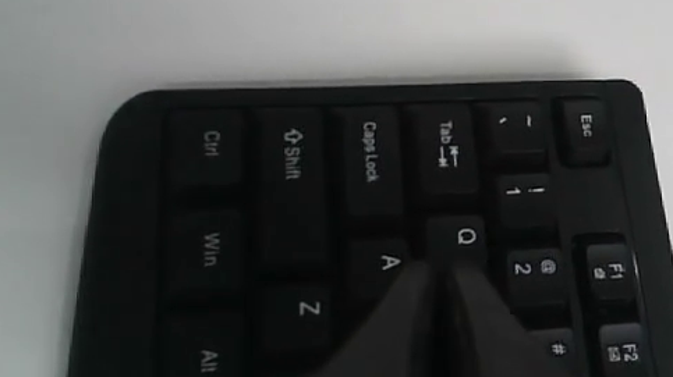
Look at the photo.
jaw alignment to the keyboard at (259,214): 0.041 m to the left and 0.004 m up
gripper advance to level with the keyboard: 0.044 m
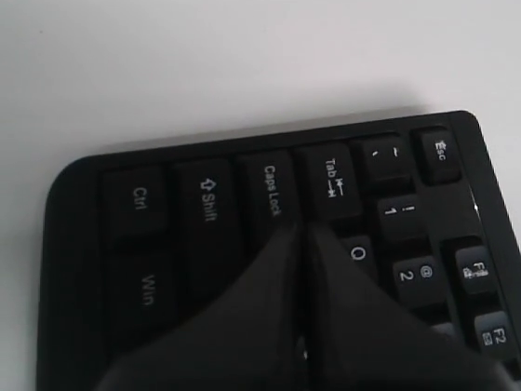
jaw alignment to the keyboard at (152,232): 0.041 m to the left and 0.008 m up
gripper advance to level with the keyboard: 0.011 m
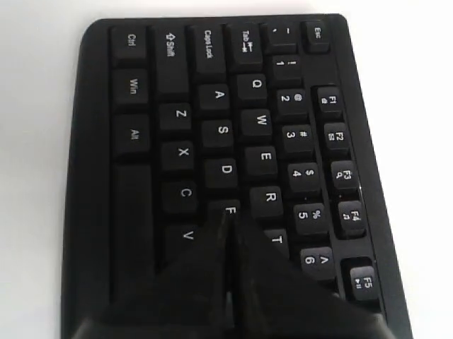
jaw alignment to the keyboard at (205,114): 0.011 m to the left and 0.034 m up
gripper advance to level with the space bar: 0.023 m
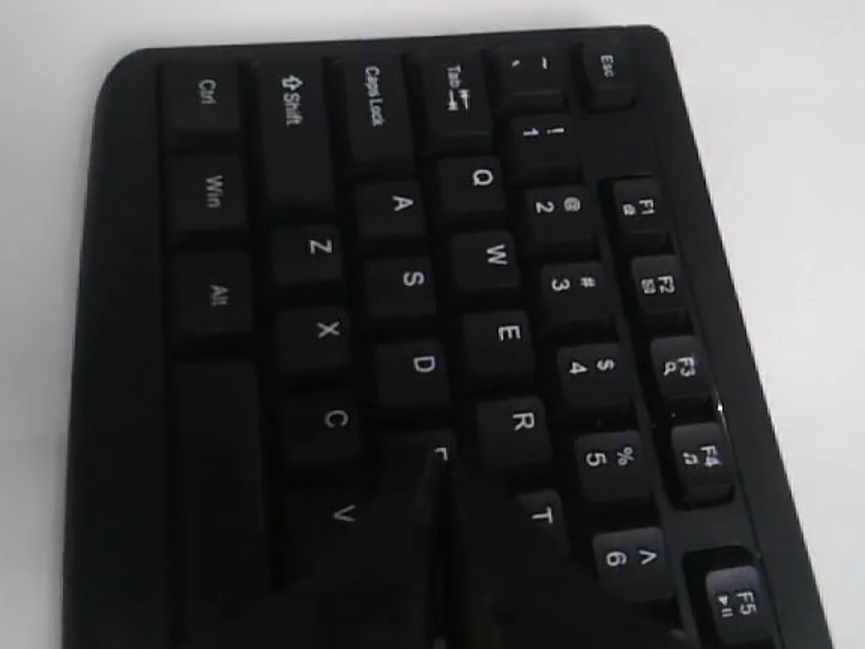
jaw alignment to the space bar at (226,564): 0.040 m to the left and 0.015 m down
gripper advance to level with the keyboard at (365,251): 0.055 m
